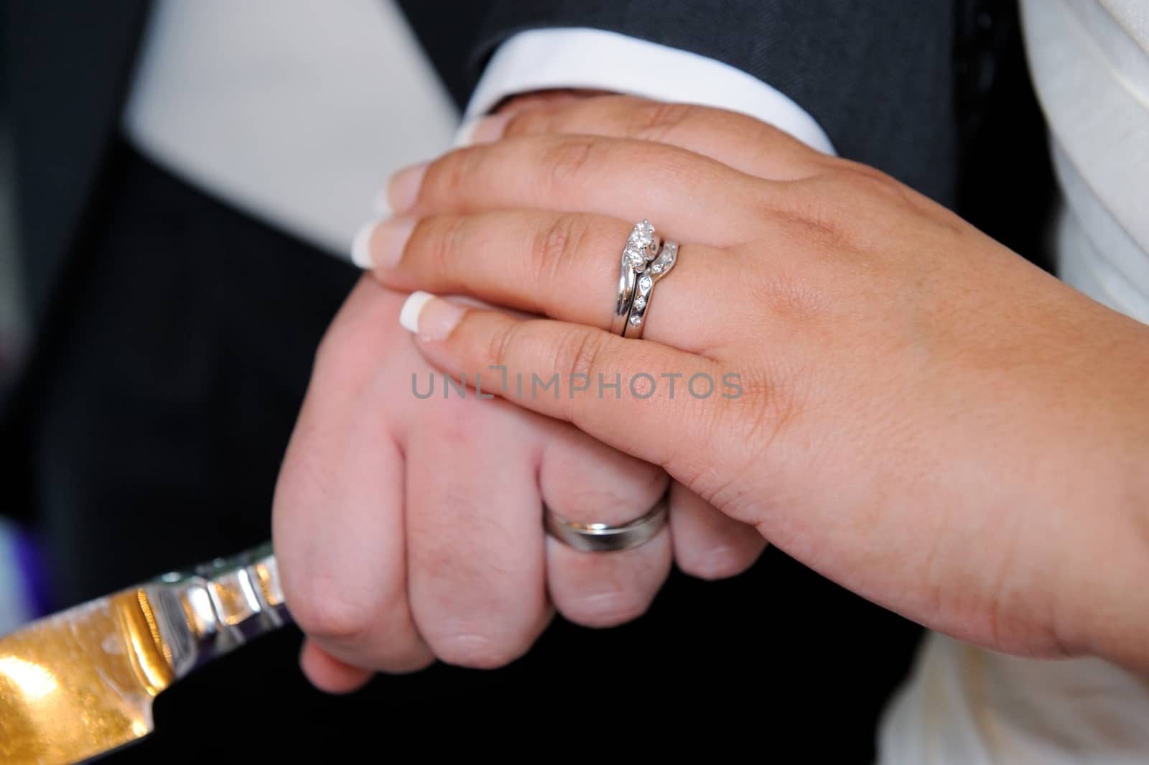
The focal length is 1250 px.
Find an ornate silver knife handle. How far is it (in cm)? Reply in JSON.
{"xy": [216, 607], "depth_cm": 23.5}
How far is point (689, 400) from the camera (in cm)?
20.9
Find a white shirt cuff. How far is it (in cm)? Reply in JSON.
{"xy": [635, 76], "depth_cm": 25.8}
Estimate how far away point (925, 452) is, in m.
0.20
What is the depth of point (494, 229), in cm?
23.5
